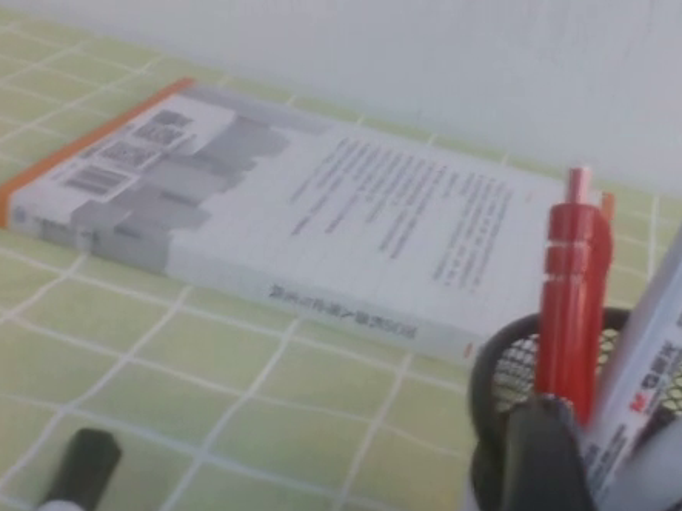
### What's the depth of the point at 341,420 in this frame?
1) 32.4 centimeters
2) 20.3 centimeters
1) 32.4 centimeters

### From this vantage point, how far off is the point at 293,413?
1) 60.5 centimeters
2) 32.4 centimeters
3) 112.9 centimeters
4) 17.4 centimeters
2) 32.4 centimeters

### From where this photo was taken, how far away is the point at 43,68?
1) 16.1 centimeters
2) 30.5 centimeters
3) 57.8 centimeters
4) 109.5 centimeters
3) 57.8 centimeters

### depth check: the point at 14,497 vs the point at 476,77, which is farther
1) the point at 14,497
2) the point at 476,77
2) the point at 476,77

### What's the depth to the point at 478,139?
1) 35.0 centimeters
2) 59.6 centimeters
2) 59.6 centimeters

